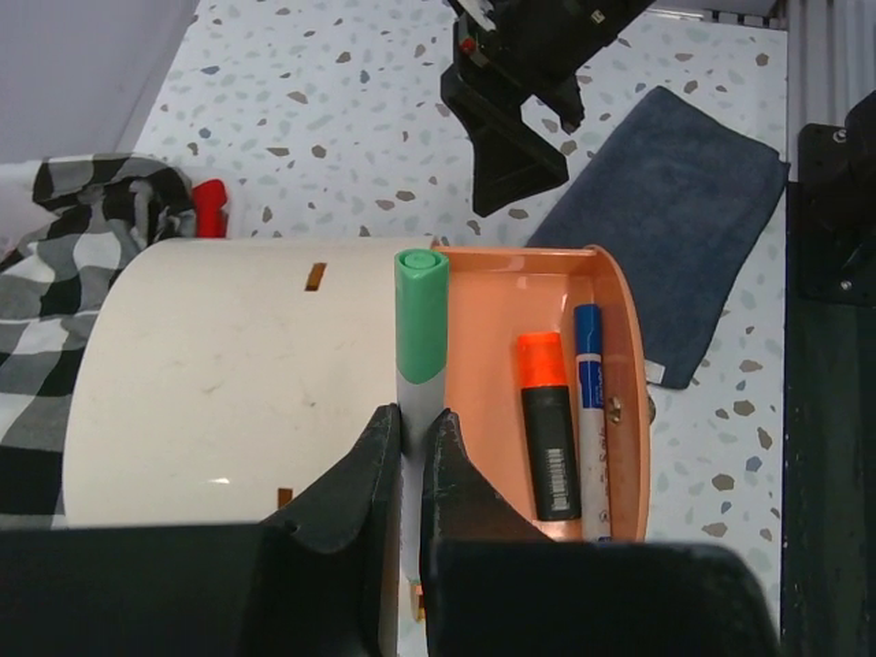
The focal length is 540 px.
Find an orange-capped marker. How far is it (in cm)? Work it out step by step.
Pixel: (539, 349)
Endpoints: (538, 332), (559, 519)
Span in the image = sqrt((559 - 538)**2 + (519 - 332)**2) = 188 px
True span ~ 10.3 cm
Distance from the camera = focal length * true span / span in the image = 540 * 10.3 / 188 = 29.6 cm
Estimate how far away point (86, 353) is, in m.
0.255
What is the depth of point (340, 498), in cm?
8.4
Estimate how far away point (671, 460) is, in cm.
46.9
